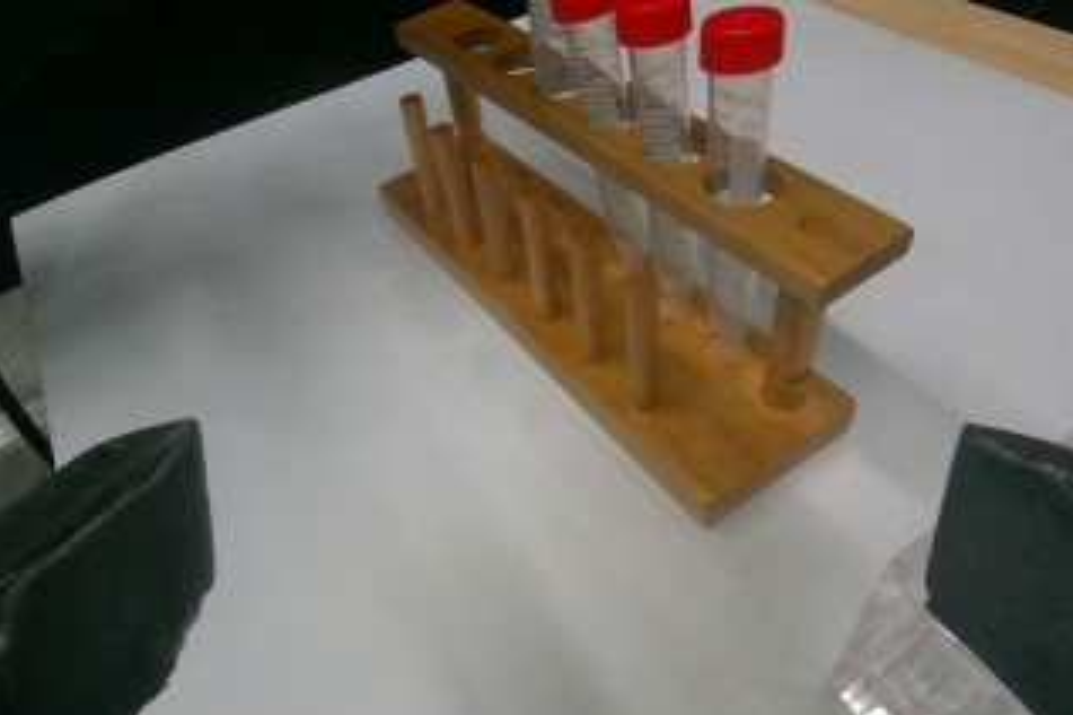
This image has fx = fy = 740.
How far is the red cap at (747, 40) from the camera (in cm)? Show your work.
Real size: about 2.0 cm
Opposite edges: (702, 40), (783, 40)
Size in the image = 783 - 702 = 81 px
Distance = focal length * real size / size in the image = 740 * 2.0 / 81 = 18.3 cm
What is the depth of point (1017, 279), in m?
0.293
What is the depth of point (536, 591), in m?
0.237
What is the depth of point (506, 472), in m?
0.269
